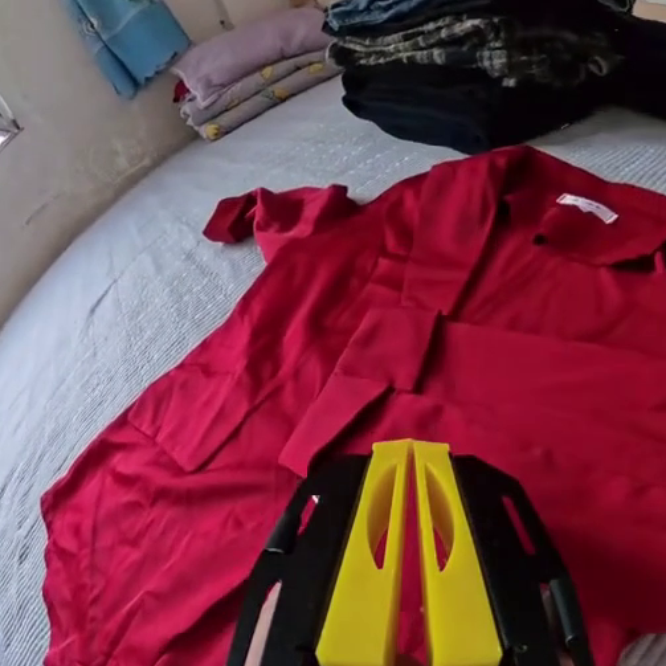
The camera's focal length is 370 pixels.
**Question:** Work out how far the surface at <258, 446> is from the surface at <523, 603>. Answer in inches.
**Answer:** Estimated: 9.2 in.

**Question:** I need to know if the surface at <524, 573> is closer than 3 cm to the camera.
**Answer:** no

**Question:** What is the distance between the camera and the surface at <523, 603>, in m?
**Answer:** Maybe 0.053 m.

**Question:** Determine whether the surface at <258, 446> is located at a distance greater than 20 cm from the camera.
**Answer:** yes

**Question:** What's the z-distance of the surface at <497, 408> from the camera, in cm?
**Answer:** 20.0 cm.

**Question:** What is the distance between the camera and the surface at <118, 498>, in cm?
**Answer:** Estimated at 31.1 cm.

